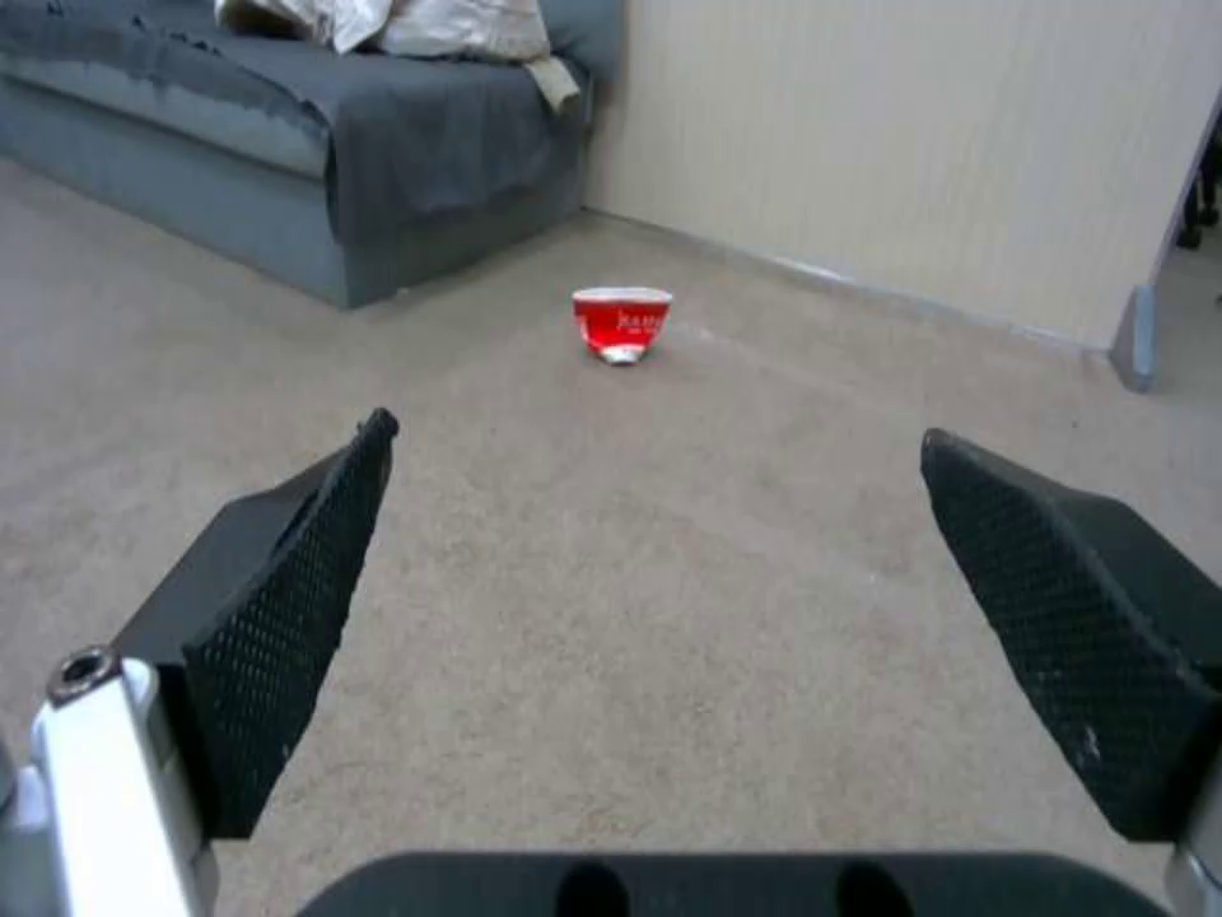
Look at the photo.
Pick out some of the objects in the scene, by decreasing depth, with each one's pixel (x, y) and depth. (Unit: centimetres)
- dark gray blanket: [411, 140], 101.8 cm
- red paper cup: [619, 325], 97.4 cm
- gray sofa bed: [357, 180], 94.5 cm

